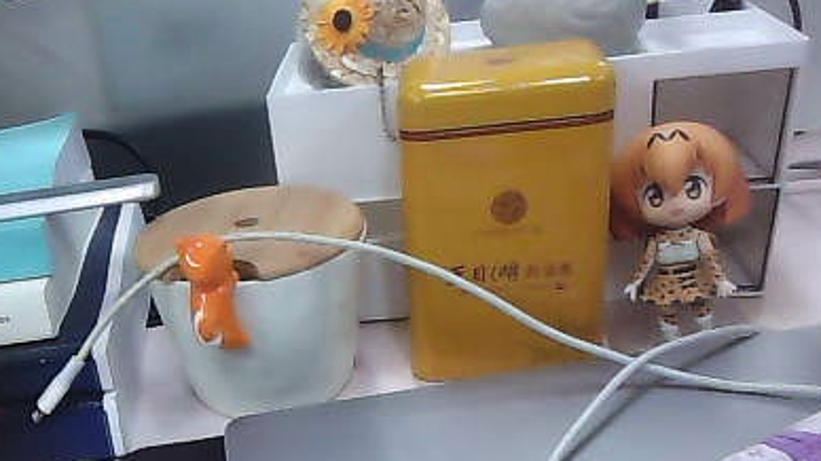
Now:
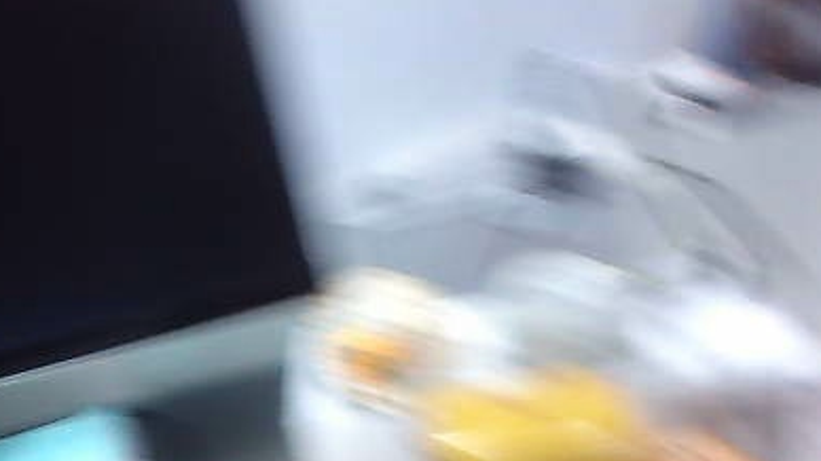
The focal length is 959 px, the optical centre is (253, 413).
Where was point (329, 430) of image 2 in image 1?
[296, 100]
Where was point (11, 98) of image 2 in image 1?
out of view
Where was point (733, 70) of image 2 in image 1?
out of view
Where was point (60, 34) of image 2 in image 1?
out of view
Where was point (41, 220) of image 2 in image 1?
out of view
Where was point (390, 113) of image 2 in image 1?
out of view
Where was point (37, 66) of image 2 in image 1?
out of view
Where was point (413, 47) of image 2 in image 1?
out of view
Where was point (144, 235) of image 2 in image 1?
out of view
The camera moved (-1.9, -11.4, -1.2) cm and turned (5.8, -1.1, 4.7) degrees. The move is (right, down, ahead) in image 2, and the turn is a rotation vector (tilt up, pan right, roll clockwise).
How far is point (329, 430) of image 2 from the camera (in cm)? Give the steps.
Match in image 1: (296, 100)
Lens distortion: small
Without the rotation = (296, 100) rotated by (-5.8, 1.1, -4.7) degrees = (292, 201)
Disparity in y = 201 − 430 = -229 px
Pixels from centre = 201 − 413 = -212 px
Depth = (focal length × move down − pixels from centre × move ahead) ÷ disparity = (959 × (-11.4) − (-212) × (-1.2)) ÷ (-229) = (-10932.6 − 254.4) ÷ (-229) = -11187 ÷ (-229) = 48.9 cm
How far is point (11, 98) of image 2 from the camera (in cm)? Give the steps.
Match in image 1: out of view, so can't triangulate
Depth by eye ≈ 42.2 cm
